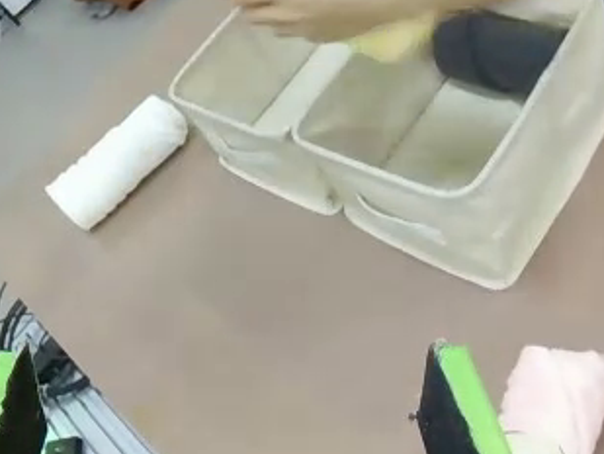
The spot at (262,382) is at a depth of 0.715 meters.
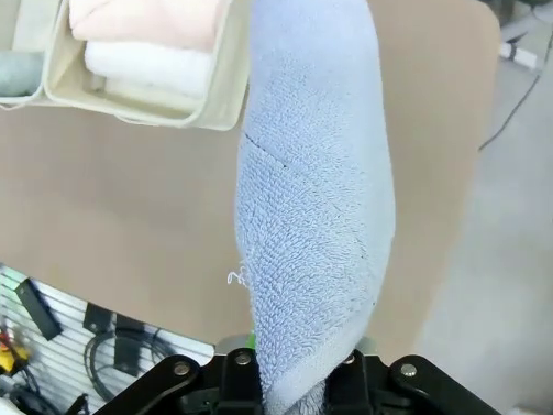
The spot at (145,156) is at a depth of 0.557 meters.
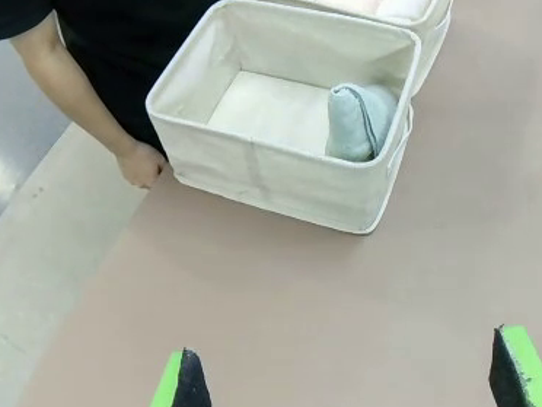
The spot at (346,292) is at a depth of 0.598 meters.
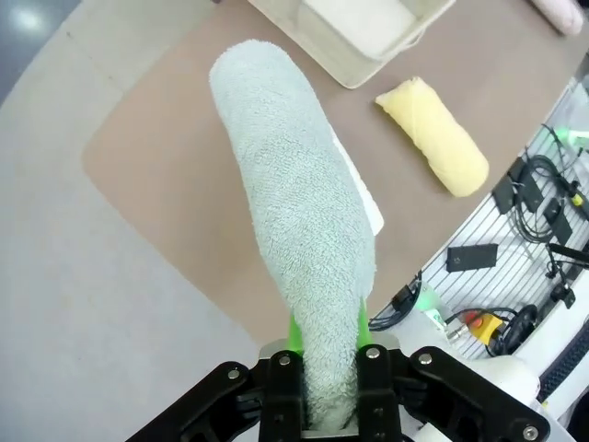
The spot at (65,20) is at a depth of 1.181 meters.
